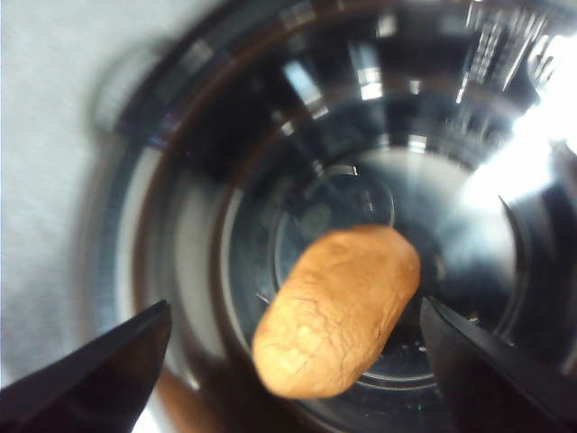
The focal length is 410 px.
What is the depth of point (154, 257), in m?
0.190
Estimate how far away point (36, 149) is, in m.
0.351
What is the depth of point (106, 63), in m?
0.342
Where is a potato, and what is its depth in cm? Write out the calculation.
Location: (325, 328)
Edges: (282, 396), (388, 228)
Size in the image = sqrt((388 - 282)**2 + (396 - 228)**2) = 199 px
Actual size ~ 8.5 cm
Depth = focal length * actual size / size in the image = 410 * 8.5 / 199 = 17.5 cm
